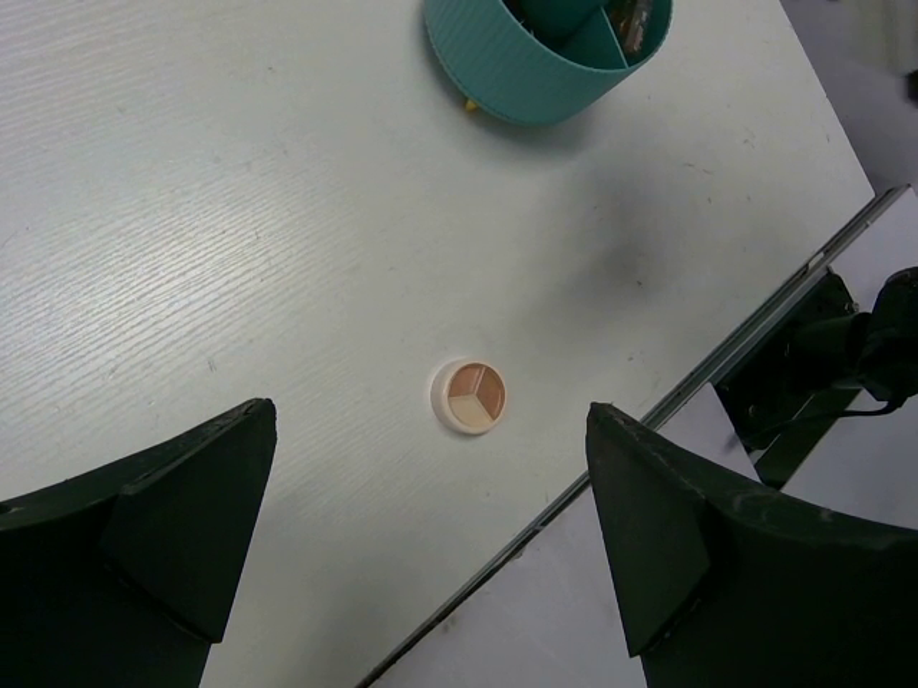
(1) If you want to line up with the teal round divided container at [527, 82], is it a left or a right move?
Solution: right
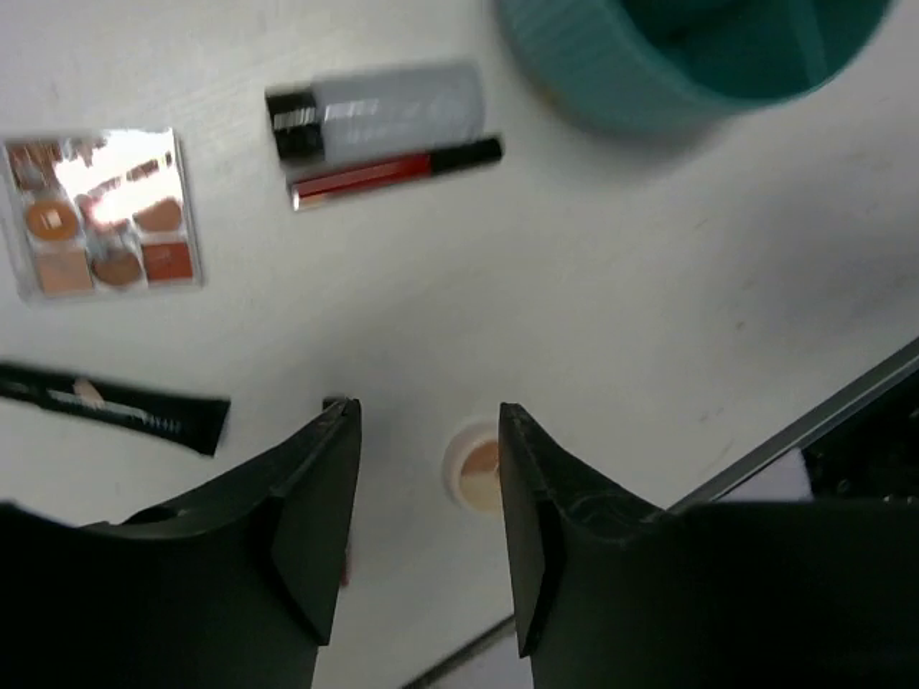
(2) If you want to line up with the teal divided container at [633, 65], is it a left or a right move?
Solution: right
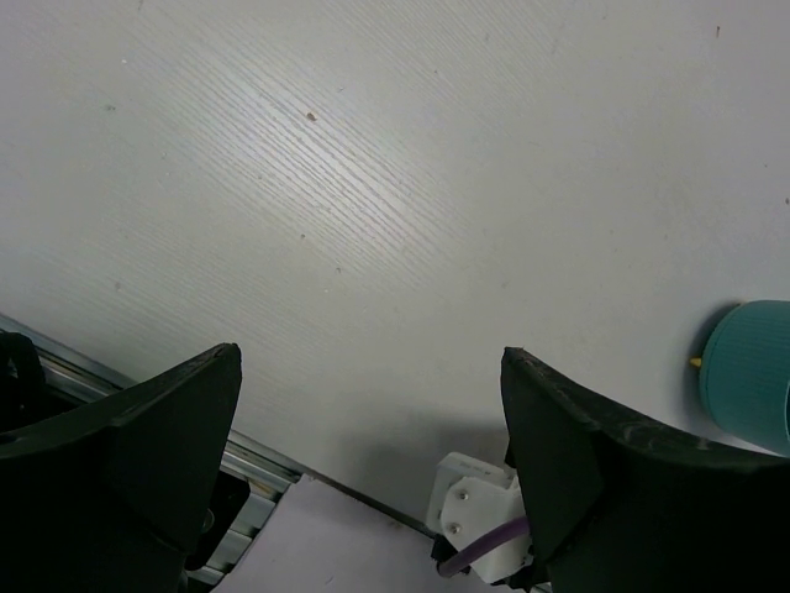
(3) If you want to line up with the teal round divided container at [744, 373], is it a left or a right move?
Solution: right
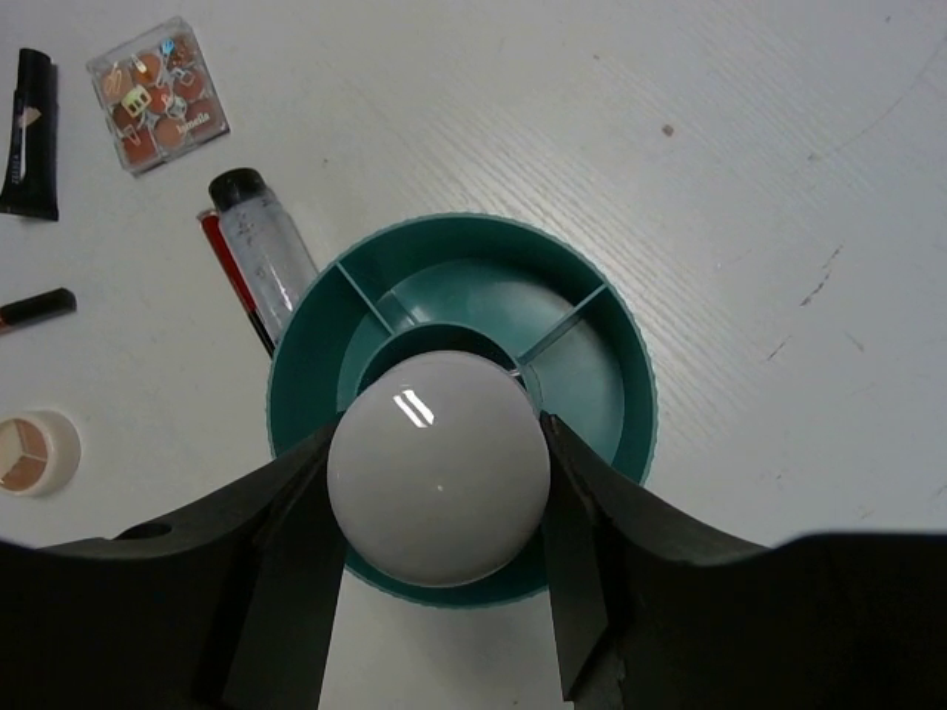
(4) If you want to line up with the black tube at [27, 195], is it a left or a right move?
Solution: left
